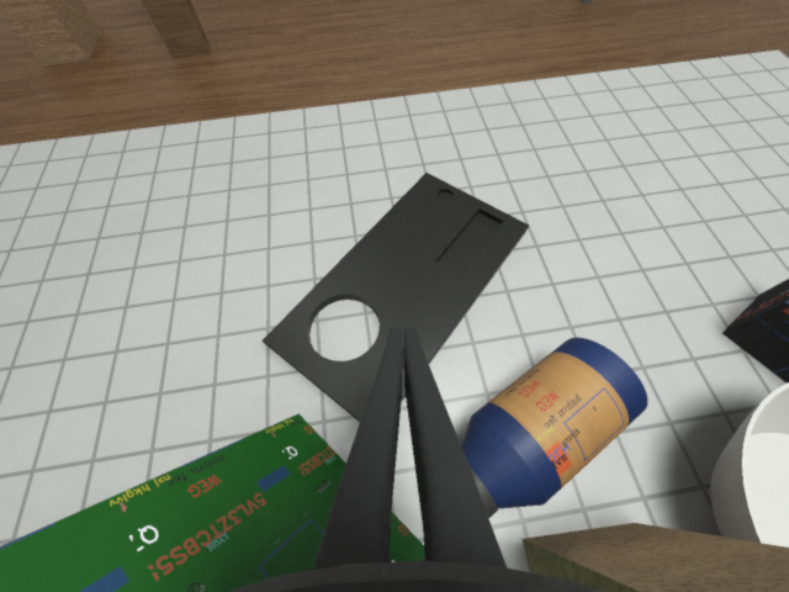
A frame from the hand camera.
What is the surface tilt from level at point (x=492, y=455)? About 35 deg.
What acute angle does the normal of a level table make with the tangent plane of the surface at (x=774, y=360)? About 0 deg.
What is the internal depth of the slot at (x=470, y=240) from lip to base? About 0.2 inches.
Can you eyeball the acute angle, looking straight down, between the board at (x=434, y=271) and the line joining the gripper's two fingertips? About 53 deg.
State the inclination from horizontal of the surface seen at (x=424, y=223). About 0 deg.
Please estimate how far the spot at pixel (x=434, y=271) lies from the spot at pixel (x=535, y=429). About 4.9 inches.
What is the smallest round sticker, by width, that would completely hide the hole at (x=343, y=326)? About 1.9 inches.
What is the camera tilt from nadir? About 28 deg.
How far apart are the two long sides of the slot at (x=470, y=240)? About 0.8 inches.
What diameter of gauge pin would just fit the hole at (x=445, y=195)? About 0.5 inches.
